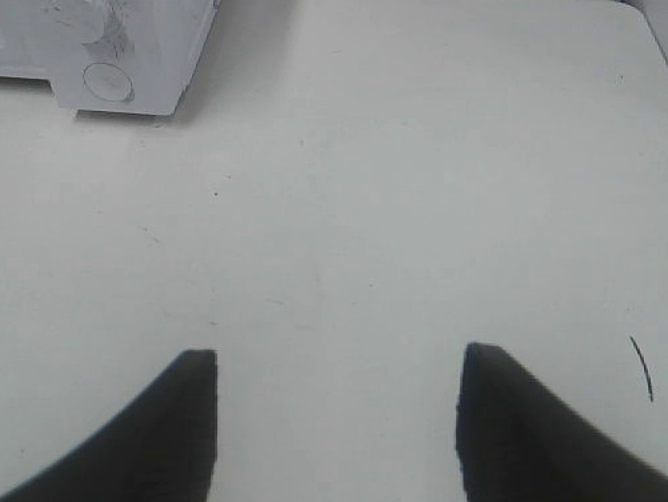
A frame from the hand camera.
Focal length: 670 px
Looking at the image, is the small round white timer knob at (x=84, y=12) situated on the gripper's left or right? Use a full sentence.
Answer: To center on the small round white timer knob at (x=84, y=12), the arm must translate left.
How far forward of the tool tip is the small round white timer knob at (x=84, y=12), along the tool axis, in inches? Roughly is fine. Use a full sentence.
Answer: Depth-wise, along the approach, the small round white timer knob at (x=84, y=12) lies in front of the fingers by 14 inches.
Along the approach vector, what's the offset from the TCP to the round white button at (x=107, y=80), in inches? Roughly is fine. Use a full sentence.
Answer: For the fingertips to be even with the round white button at (x=107, y=80), the arm must advance 16 inches.
